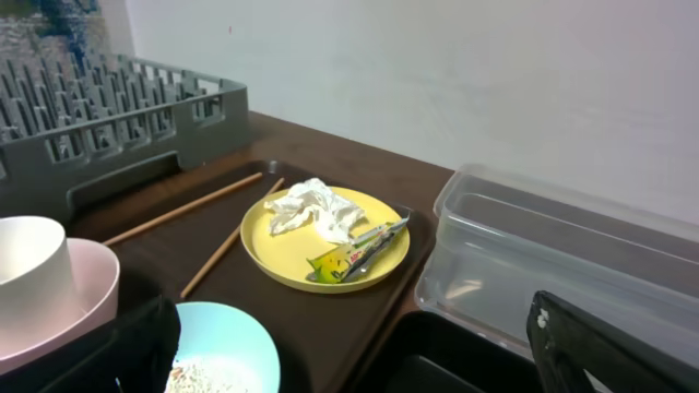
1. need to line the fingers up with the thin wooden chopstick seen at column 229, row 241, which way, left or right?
Left
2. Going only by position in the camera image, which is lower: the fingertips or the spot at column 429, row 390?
The spot at column 429, row 390
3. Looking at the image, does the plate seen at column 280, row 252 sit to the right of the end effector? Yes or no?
No
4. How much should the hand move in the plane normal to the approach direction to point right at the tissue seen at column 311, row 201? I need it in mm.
44 mm to the left, then 116 mm down
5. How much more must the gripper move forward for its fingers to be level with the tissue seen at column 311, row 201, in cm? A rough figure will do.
32 cm
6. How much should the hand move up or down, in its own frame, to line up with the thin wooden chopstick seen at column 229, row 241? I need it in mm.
132 mm down
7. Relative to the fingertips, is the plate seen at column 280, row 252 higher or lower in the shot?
Higher
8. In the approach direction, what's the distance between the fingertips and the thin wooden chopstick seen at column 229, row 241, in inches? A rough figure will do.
10 in
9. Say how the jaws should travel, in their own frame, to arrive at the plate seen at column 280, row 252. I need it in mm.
72 mm to the left, then 141 mm down, then 245 mm forward
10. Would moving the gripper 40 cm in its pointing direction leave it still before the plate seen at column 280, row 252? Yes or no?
No
